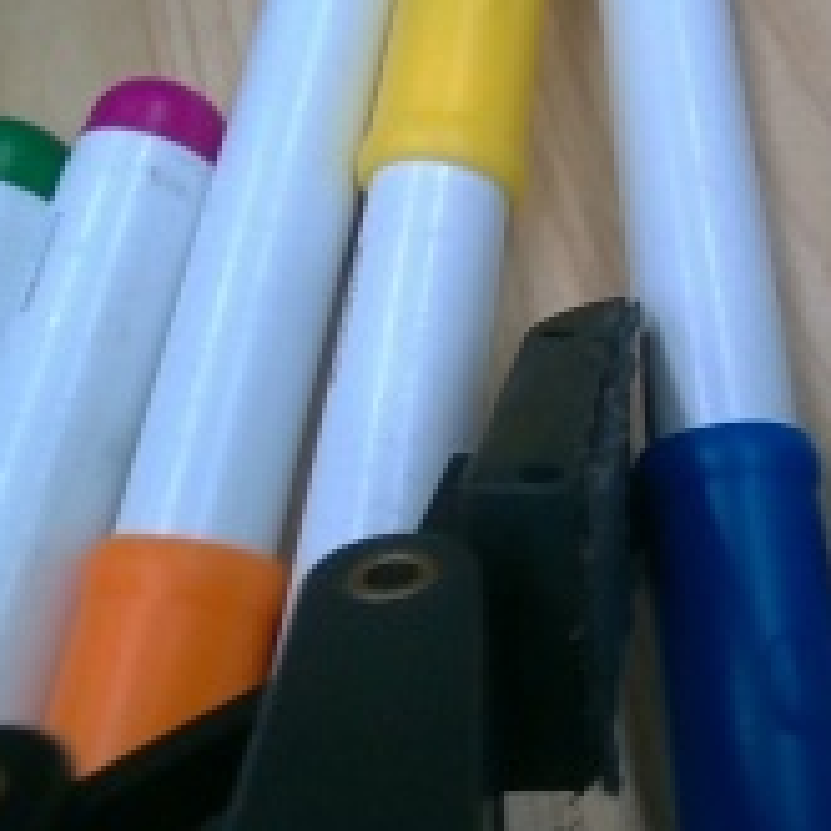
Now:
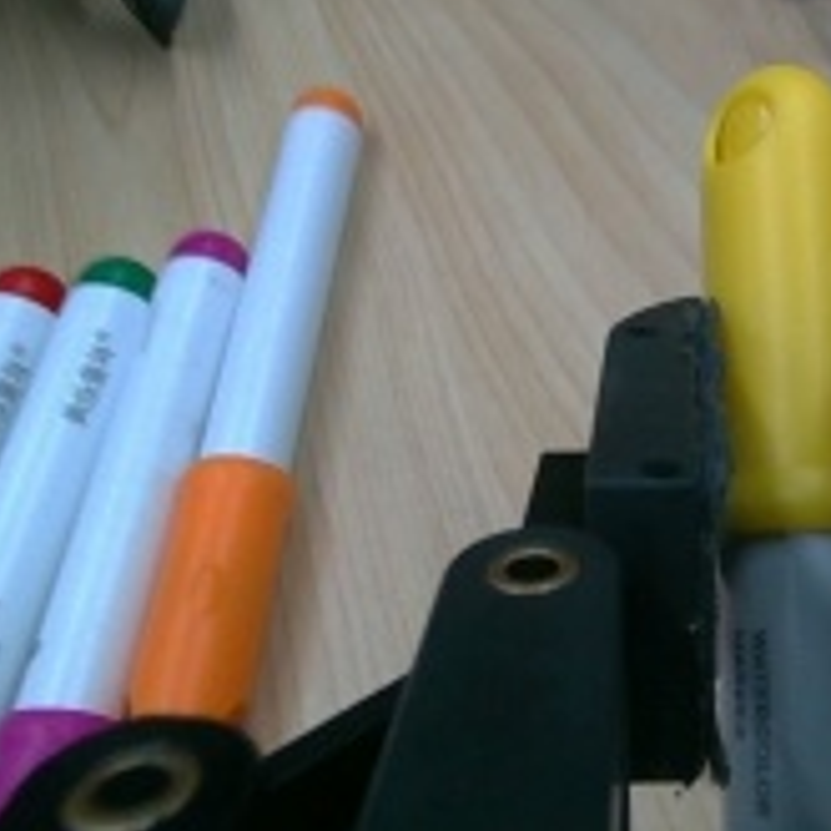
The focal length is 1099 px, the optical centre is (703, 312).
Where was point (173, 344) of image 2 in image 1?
[83, 298]
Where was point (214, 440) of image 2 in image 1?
[141, 493]
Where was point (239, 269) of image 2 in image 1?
[204, 153]
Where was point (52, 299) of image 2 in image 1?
out of view
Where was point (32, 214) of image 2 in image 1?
out of view
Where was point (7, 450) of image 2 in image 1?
out of view
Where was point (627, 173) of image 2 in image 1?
out of view
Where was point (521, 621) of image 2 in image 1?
on the gripper
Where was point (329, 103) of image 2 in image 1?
out of view
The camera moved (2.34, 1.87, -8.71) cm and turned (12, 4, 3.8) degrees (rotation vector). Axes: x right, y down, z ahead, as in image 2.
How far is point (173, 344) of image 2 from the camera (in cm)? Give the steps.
In image 1: (83, 298)
Lens distortion: small
With the camera's turn undone = (83, 298) rotated by (-12, -4, -3.8) degrees = (-31, 583)
Shift in y = 583 − 344 = 239 px
Pixels from centre = 583 − 312 = 271 px
Depth = (focal length × move down − pixels from centre × move ahead) / shift = (1099 × 1.87 − 271 × (-8.71)) / 239 = (2055.13 − (-2360.41)) / 239 = 4415.54 / 239 = 18.5 cm
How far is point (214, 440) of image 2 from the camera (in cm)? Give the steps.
In image 1: (141, 493)
Lens distortion: small
With the camera's turn undone = (141, 493) rotated by (-12, -4, -3.8) degrees = (22, 799)
Shift in y = 799 − 440 = 359 px
Pixels from centre = 799 − 312 = 487 px
Depth = (focal length × move down − pixels from centre × move ahead) / shift = (1099 × 1.87 − 487 × (-8.71)) / 359 = (2055.13 − (-4241.77)) / 359 = 6296.9 / 359 = 17.5 cm
